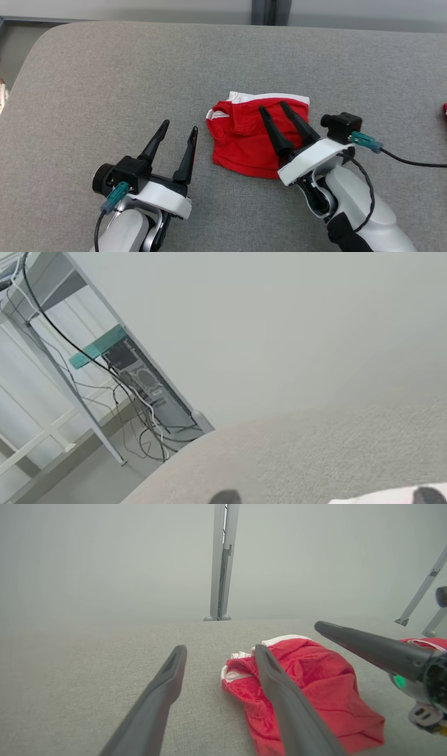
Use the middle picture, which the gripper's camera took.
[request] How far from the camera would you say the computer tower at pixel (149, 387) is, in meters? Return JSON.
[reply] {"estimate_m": 1.57}
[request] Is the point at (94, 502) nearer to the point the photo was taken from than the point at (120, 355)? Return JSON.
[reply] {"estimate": false}
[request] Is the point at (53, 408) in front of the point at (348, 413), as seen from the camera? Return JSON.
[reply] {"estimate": false}
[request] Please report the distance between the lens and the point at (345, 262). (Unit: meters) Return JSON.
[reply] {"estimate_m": 0.64}
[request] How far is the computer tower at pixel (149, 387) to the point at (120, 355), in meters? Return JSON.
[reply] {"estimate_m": 0.13}
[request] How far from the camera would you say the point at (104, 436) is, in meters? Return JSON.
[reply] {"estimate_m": 1.96}
